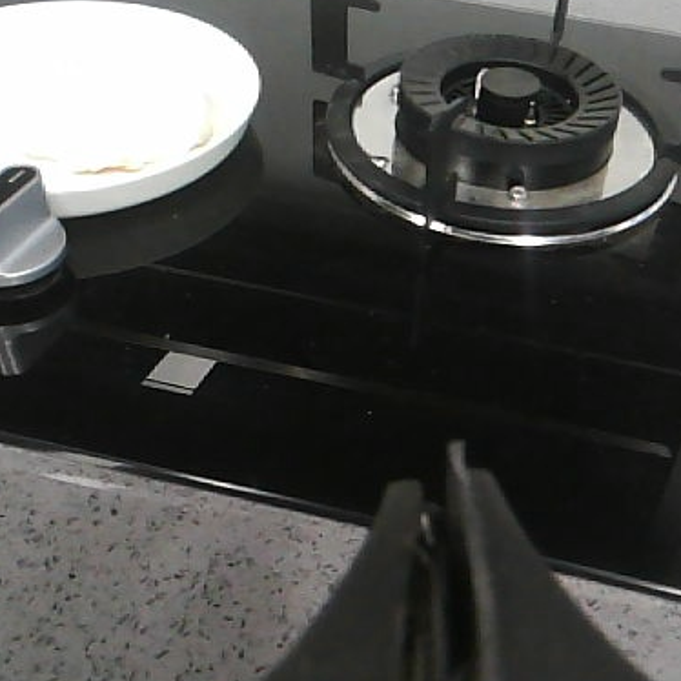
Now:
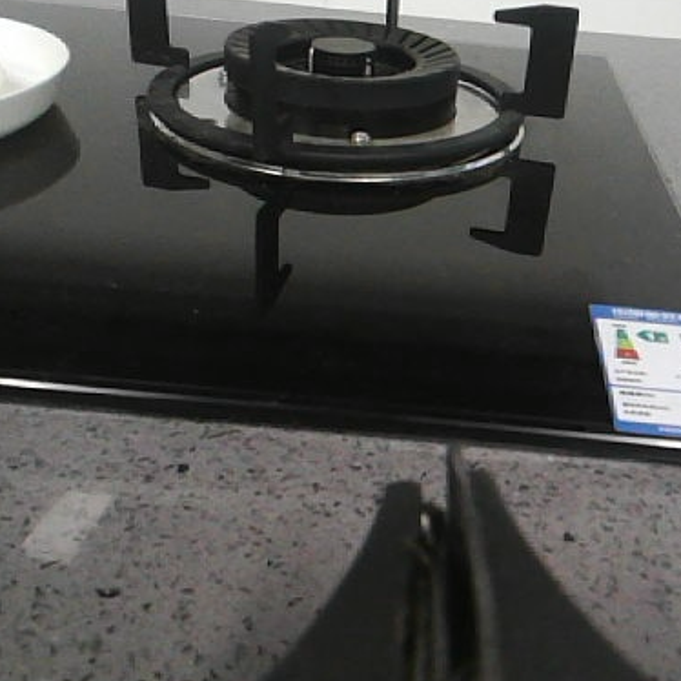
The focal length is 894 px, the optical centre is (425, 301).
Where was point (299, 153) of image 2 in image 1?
[461, 215]
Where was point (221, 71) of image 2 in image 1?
[393, 85]
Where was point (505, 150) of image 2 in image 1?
[654, 206]
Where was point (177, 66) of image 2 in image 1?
[353, 80]
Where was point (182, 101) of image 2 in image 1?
[357, 129]
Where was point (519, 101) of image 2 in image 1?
[676, 151]
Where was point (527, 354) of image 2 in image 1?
[650, 487]
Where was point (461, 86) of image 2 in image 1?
[621, 112]
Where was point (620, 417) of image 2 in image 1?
out of view
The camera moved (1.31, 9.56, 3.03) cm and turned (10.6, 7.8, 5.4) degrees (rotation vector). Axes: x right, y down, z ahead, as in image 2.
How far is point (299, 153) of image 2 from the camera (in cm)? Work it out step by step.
In image 1: (461, 215)
Lens distortion: small
Corrected for the turn = (461, 215) rotated by (-10.6, -7.8, -5.4) degrees = (338, 384)
Shift in y = 384 − 153 = 231 px
Pixels from centre = 384 − 301 = 83 px
Depth = (focal length × move down − pixels from centre × move ahead) ÷ shift = (894 × 9.56 − 83 × 3.03) ÷ 231 = (8546.64 − 251.49) ÷ 231 = 8295.15 ÷ 231 = 35.9 cm
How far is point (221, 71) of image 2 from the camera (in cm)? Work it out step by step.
In image 1: (393, 85)
Lens distortion: small
Corrected for the turn = (393, 85) rotated by (-10.6, -7.8, -5.4) degrees = (260, 262)
Shift in y = 262 − 71 = 191 px
Pixels from centre = 262 − 301 = -39 px
Depth = (focal length × move down − pixels from centre × move ahead) ÷ shift = (894 × 9.56 − (-39) × 3.03) ÷ 191 = (8546.64 − (-118.17)) ÷ 191 = 8664.81 ÷ 191 = 45.4 cm
